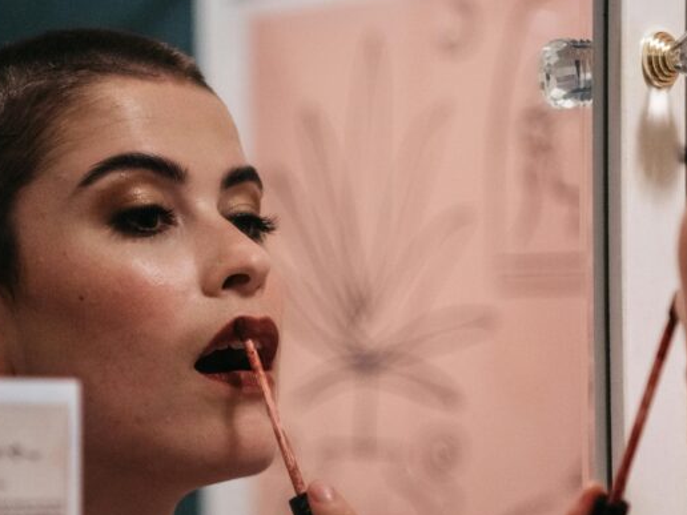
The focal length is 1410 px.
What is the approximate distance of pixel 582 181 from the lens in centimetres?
105

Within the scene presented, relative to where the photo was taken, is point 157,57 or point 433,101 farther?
point 433,101

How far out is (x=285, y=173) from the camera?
3.02 ft

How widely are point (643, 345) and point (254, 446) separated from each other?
32 centimetres

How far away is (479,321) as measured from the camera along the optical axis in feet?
3.40

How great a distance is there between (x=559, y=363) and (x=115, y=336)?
15.1 inches

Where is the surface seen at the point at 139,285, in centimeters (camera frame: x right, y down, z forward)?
(-12, 2, 82)

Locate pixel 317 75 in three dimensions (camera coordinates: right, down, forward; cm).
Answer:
(-2, -13, 104)

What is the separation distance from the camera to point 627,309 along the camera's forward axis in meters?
1.02

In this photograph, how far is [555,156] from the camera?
1078 mm

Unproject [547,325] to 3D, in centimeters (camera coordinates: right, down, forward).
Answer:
(15, 5, 106)

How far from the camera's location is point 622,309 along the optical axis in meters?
1.02

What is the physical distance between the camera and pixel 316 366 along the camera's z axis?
92cm

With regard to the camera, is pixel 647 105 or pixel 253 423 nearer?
pixel 253 423

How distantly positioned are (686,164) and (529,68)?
15cm

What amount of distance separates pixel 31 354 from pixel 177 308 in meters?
0.10

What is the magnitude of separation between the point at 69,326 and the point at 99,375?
3 cm

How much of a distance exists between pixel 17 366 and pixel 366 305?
287mm

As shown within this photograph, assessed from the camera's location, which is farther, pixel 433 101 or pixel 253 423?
pixel 433 101

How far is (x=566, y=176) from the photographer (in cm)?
107

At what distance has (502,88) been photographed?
1.12 meters
